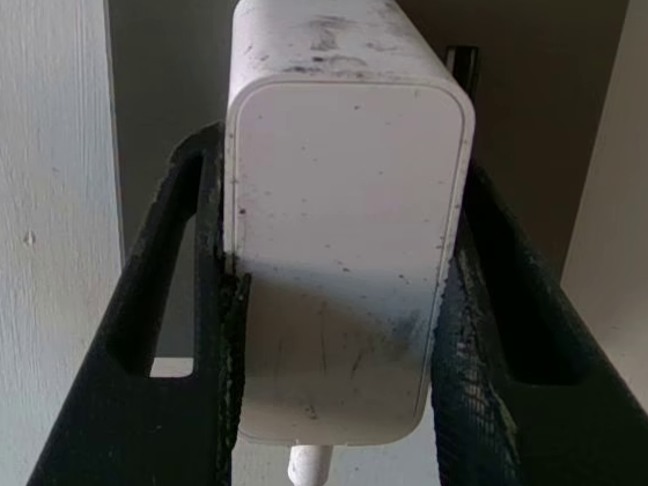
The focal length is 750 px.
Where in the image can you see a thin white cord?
(307, 471)

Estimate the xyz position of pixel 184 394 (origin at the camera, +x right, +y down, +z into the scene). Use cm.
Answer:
(-1.5, 1.6, 8.0)

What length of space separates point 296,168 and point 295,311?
0.022 m

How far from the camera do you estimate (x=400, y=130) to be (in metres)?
0.092

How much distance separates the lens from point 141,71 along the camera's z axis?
0.131 metres

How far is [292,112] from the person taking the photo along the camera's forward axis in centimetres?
9.0

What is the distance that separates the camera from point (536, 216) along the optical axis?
15.4 centimetres

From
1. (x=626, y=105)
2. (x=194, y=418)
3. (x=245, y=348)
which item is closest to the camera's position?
(x=194, y=418)

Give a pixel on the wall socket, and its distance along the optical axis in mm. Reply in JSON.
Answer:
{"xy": [554, 60], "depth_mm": 137}

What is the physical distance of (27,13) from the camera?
0.432ft

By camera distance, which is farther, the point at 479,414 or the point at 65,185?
the point at 65,185

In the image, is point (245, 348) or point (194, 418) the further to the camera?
point (245, 348)

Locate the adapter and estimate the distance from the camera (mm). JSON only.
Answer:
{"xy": [348, 211], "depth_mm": 97}

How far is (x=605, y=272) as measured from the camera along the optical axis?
168mm

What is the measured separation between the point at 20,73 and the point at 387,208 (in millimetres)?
82

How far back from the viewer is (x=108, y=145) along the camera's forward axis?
5.73 inches

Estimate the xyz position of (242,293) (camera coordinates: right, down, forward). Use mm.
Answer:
(-11, 7, 101)

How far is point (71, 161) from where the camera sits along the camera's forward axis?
0.147 metres

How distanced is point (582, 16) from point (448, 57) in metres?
0.024

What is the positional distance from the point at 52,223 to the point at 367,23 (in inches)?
3.25
